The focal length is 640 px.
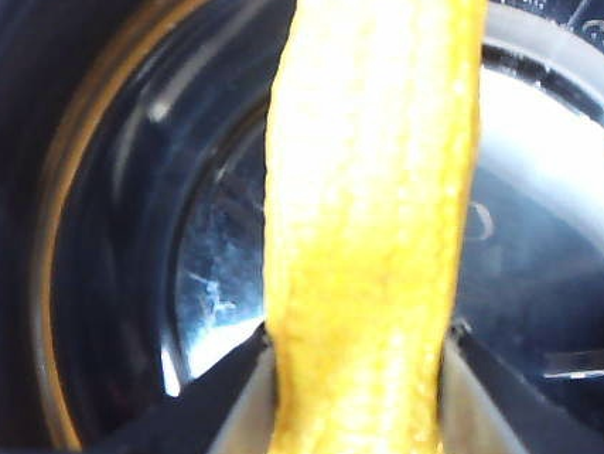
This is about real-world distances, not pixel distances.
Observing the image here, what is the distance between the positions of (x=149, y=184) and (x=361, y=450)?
97mm

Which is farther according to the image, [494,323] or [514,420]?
[494,323]

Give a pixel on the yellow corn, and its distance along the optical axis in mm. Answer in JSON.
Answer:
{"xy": [368, 228], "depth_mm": 112}

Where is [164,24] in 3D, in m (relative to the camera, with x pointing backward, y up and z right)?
(-0.161, 0.050, -0.034)

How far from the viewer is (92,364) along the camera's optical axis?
178 mm

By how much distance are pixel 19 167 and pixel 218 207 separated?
0.054 m

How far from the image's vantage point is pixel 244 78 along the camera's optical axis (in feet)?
0.581

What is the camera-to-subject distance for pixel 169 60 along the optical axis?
6.56 inches

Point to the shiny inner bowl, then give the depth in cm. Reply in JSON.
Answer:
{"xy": [71, 228], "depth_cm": 16.8}

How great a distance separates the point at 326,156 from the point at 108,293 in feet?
0.308

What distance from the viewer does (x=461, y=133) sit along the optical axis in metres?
0.111

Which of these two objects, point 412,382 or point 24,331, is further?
point 24,331

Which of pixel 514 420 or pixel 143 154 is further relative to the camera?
pixel 143 154

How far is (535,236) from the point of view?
0.180m

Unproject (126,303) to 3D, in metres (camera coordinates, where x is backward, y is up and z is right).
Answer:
(-0.185, -0.021, -0.049)

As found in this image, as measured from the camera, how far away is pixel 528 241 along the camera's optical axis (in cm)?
18.0

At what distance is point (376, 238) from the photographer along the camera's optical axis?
11.3cm

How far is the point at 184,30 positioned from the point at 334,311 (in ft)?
0.291

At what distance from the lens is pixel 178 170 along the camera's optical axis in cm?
18.3
